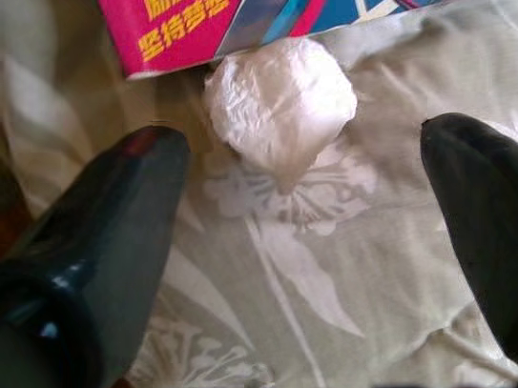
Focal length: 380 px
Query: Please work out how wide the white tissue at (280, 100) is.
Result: 4 centimeters
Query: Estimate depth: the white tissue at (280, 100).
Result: 10 centimeters
